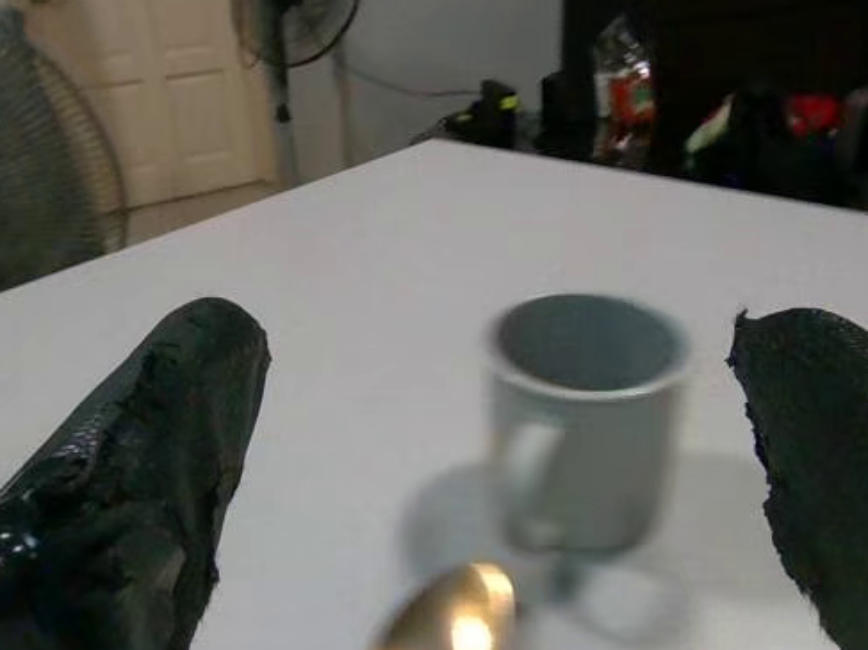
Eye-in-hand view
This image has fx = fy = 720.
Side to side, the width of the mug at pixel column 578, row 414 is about 7.2 cm.
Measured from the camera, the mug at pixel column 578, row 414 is 26.2 cm away.
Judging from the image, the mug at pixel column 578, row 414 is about 10.8 cm long.
